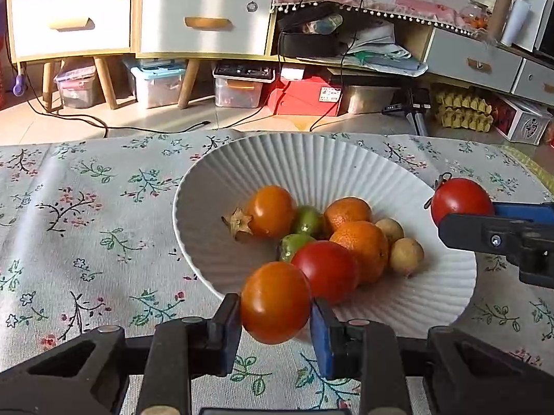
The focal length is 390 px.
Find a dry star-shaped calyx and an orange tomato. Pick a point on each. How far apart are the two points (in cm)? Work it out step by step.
Dry star-shaped calyx: pixel (240, 221), depth ≈ 24.7 cm
Orange tomato: pixel (275, 302), depth ≈ 13.5 cm
Gap in the image plane ≈ 3.5 cm
Depth gap = 24.7 − 13.5 = 11.2 cm
Total distance = √(gap in the image plane² + depth gap²) = √(3.5² + 11.2²) = 11.7 cm
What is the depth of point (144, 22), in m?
0.90
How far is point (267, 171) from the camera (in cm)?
30.0
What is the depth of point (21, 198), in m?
0.27
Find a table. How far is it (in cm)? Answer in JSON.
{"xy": [1, 235], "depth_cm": 23.5}
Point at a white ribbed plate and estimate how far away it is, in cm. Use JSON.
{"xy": [327, 168], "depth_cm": 31.9}
